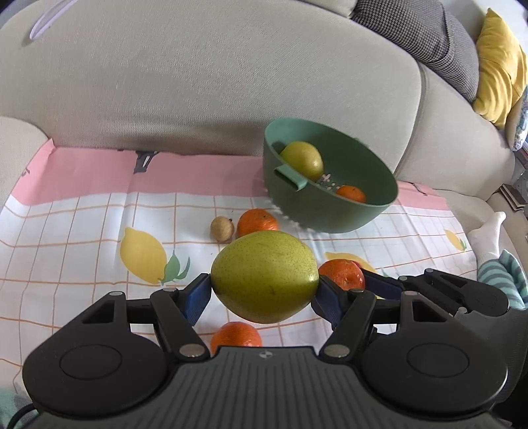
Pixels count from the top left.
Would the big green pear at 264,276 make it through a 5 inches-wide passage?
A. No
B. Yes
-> B. Yes
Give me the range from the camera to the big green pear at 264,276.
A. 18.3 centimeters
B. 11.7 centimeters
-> B. 11.7 centimeters
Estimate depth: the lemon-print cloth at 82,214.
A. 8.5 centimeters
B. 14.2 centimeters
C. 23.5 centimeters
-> C. 23.5 centimeters
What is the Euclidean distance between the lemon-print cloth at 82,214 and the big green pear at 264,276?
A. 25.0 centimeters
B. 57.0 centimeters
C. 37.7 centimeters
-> A. 25.0 centimeters
